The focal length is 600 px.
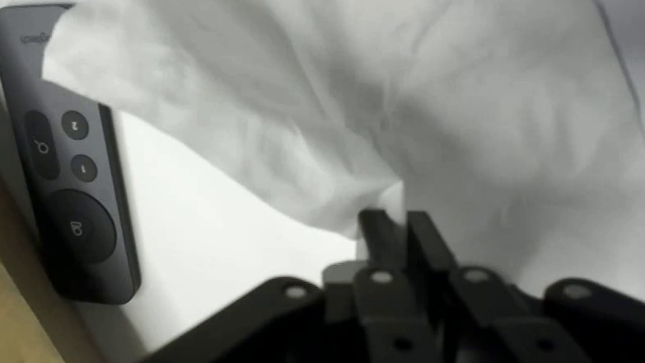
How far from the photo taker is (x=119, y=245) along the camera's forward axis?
270 millimetres

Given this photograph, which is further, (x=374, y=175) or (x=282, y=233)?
(x=282, y=233)

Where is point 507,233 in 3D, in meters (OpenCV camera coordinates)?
(0.062, 0.018, 0.207)

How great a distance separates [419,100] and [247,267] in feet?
0.372

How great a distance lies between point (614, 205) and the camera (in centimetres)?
21.2

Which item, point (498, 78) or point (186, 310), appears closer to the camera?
point (498, 78)

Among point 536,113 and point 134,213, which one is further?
point 134,213

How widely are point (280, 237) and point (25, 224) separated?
0.128 meters

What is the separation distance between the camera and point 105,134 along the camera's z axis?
0.823 ft

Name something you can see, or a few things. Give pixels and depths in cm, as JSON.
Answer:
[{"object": "dark remote", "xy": [67, 157], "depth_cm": 25.7}]

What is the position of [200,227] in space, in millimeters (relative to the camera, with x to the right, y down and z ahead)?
(-55, 20, 266)

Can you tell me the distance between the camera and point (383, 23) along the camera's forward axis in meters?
0.203

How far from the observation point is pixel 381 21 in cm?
20.3

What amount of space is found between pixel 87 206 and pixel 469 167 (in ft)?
0.545

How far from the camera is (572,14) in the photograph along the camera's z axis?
19.3 centimetres

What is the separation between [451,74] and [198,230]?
131 millimetres

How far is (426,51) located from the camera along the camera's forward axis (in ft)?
0.662

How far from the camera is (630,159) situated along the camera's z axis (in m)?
0.209
